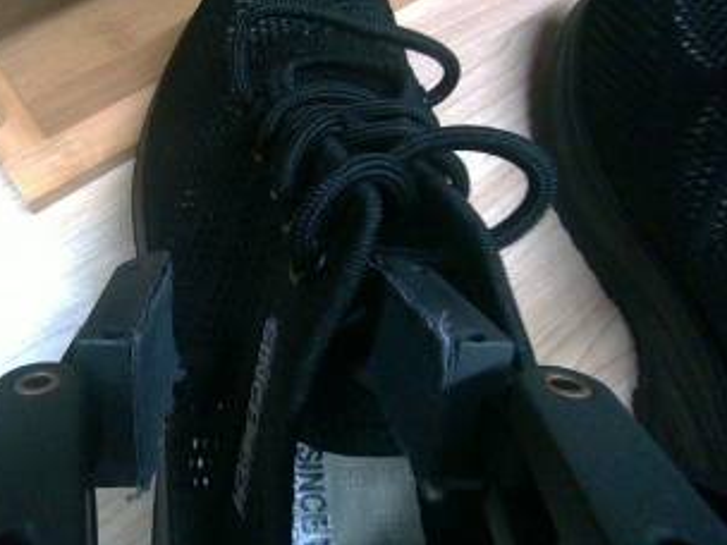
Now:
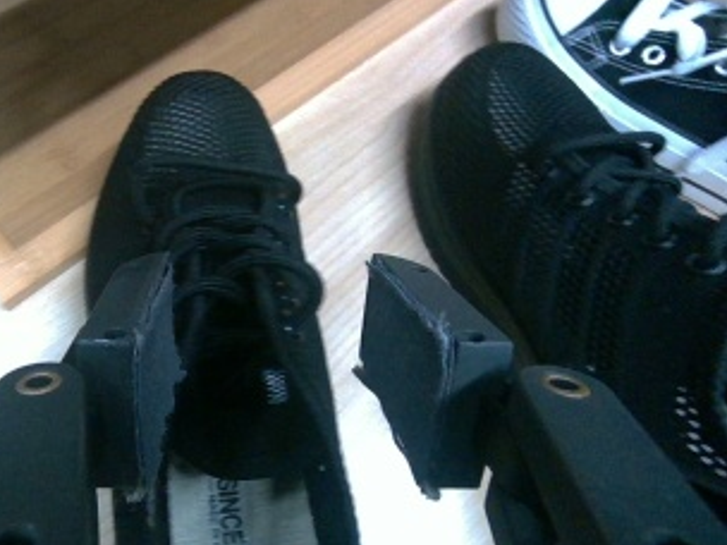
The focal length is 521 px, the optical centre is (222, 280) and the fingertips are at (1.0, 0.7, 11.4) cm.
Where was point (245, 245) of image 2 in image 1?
[392, 136]
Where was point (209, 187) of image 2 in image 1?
[329, 64]
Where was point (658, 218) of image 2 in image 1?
out of view
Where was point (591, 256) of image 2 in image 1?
out of view
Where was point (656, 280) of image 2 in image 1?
out of view
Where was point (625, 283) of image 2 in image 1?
out of view
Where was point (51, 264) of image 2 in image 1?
[92, 160]
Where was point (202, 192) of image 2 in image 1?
[320, 68]
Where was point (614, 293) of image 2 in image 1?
out of view
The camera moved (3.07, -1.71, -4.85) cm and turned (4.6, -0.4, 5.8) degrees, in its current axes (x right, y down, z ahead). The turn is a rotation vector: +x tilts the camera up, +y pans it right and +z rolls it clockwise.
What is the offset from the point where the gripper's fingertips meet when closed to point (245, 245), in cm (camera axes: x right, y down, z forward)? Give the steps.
Match in image 1: (392, 136)
Lens distortion: small
With the camera's turn undone = (392, 136) rotated by (-4.6, 0.4, -5.8) degrees = (380, 164)
Parallax in x = 380 - 245 = 135 px
Pixels from centre = 380 - 222 = 158 px
Depth = (focal length × move right - pixels from centre × move ahead) / parallax = (521 × 3.07 - 158 × (-4.85)) / 135 = (1599.47 - (-766.3)) / 135 = 2365.77 / 135 = 17.5 cm
Right of the camera = (x - centre x) × depth / focal length = (245 - 222) × 17.5 / 521 = 0.8 cm
Down from the camera = (y - centre y) × depth / focal length = (245 - 280) × 17.5 / 521 = -1.2 cm
Offset = (right, down, depth) - fingertips = (0.8, -1.2, 17.5) - (1.0, 0.7, 11.4) = (-0.2, -1.9, 6.1) cm
Between the fingers? no
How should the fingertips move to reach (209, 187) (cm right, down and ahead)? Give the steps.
Match in image 1: (329, 64)
Lens distortion: small
With the camera's turn undone = (329, 64) rotated by (-4.6, 0.4, -5.8) degrees = (310, 102)
Parallax in x = 310 - 209 = 101 px
Pixels from centre = 310 - 222 = 88 px
Depth = (focal length × move right - pixels from centre × move ahead) / parallax = (521 × 3.07 - 88 × (-4.85)) / 101 = (1599.47 - (-426.8)) / 101 = 2026.27 / 101 = 20.1 cm
Right of the camera = (x - centre x) × depth / focal length = (209 - 222) × 20.1 / 521 = -0.5 cm
Down from the camera = (y - centre y) × depth / focal length = (187 - 280) × 20.1 / 521 = -3.6 cm
Offset = (right, down, depth) - fingertips = (-0.5, -3.6, 20.1) - (1.0, 0.7, 11.4) = (-1.5, -4.3, 8.7) cm
Between the fingers? no
